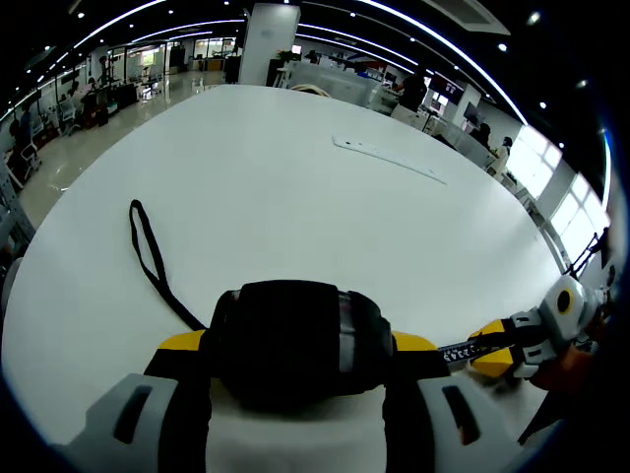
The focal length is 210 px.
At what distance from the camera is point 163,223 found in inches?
6.60

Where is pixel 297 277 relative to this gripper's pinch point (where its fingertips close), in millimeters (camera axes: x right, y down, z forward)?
(-11, -29, 52)

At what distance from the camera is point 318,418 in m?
0.099

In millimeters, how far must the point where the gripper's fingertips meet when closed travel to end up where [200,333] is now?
65

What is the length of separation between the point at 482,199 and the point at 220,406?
74.9 centimetres

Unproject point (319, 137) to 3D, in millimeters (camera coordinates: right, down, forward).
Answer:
(25, -205, 374)

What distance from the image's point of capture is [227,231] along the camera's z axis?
180 millimetres

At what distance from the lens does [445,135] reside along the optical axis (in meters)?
1.253

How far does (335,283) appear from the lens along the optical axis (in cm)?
17.1

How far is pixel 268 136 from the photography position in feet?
1.081

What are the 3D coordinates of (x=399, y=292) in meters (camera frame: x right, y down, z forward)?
(0.088, 0.048, 0.179)

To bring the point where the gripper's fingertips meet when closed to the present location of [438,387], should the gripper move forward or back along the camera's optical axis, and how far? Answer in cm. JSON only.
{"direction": "back", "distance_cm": 6.4}

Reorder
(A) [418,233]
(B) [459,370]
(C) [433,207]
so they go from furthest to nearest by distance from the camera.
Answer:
(C) [433,207], (A) [418,233], (B) [459,370]

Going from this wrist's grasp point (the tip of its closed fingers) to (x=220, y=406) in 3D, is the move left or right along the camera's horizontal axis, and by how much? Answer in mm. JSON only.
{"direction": "left", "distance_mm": 58}

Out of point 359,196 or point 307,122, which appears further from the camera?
point 307,122

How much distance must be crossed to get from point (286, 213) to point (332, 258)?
6.7cm

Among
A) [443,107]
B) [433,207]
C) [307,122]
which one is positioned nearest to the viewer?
[433,207]

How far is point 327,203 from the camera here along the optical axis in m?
0.237

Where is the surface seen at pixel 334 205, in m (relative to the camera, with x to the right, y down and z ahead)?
(0.032, -0.042, 0.238)

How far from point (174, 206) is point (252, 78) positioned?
5.050 metres

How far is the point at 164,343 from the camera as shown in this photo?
76 mm

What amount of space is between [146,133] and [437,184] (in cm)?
63.4

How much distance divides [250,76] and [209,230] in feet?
16.691

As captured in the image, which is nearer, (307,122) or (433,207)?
(433,207)

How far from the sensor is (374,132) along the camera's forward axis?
50.1cm

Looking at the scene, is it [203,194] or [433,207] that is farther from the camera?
[433,207]

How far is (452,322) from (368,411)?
13.0cm
